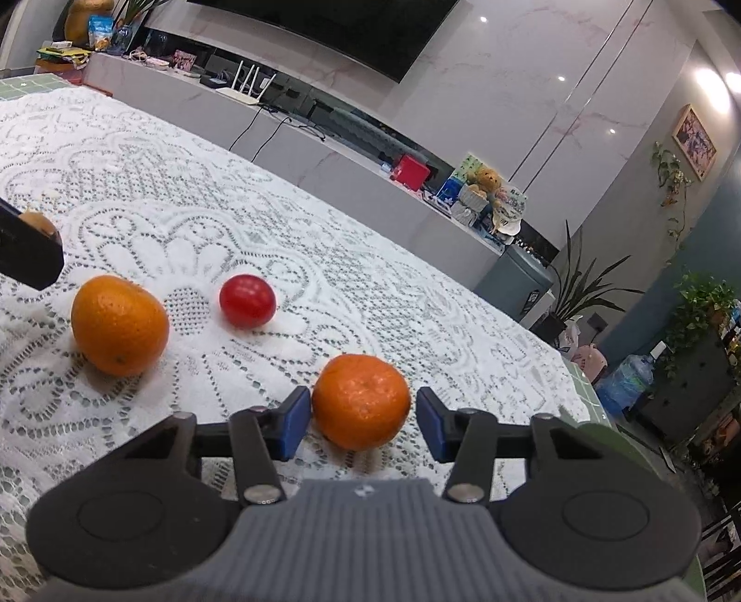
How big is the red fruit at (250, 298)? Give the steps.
Actual span ~ 3.1 cm
Edge pixels: (221, 311), (273, 290)
Span in the image = sqrt((273 - 221)**2 + (311 - 290)**2) = 56 px
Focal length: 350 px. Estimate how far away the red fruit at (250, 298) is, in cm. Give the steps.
Depth = focal length * actual span / span in the image = 350 * 3.1 / 56 = 19.4 cm
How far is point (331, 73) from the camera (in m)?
1.348
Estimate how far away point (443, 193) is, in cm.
159.4
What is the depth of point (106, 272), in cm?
15.5
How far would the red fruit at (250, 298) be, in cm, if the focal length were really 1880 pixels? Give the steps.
Depth = focal length * actual span / span in the image = 1880 * 3.1 / 56 = 104.1 cm
